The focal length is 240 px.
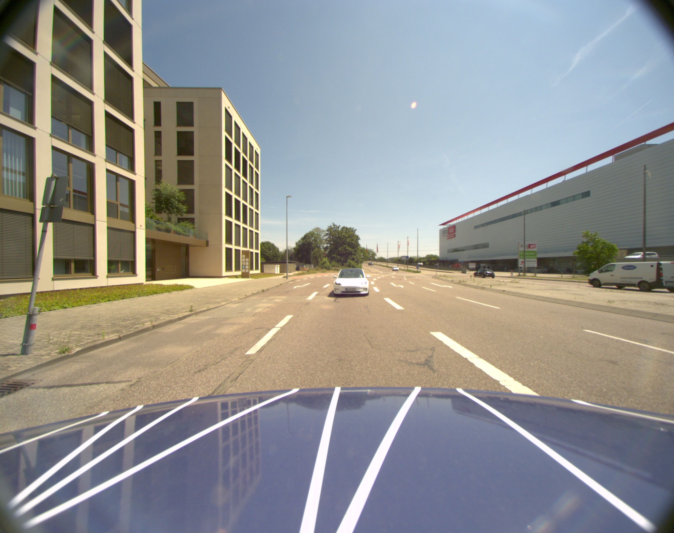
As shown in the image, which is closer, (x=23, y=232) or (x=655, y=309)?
(x=655, y=309)

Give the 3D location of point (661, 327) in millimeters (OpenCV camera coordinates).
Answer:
(8219, 1466, 6021)

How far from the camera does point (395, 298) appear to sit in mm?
11889

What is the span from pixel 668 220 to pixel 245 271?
81299mm

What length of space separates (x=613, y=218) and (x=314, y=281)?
3060 inches

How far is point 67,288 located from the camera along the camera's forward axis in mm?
12245

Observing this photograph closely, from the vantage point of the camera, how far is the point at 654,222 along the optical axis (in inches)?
1968

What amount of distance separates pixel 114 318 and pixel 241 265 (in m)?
27.3

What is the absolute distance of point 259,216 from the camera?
42.4 metres

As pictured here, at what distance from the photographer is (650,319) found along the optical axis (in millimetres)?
6442

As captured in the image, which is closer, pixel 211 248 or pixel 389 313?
pixel 389 313

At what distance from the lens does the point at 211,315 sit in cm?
909

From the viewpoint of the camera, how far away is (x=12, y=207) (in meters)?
10.2

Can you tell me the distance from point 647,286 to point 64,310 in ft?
100

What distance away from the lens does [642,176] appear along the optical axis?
52021mm

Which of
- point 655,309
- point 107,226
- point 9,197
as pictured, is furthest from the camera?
point 107,226

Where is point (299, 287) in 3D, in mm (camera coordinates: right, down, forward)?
(-3096, 1450, 18796)

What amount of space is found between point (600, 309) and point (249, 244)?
37615 mm

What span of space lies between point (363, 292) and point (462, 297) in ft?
16.2

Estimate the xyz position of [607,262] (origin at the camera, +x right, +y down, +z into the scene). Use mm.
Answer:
(34658, -907, 30519)

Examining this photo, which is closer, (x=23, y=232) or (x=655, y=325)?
(x=655, y=325)

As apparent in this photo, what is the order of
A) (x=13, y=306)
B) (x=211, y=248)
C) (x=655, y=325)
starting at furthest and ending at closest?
1. (x=211, y=248)
2. (x=13, y=306)
3. (x=655, y=325)

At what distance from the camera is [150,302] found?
1120cm
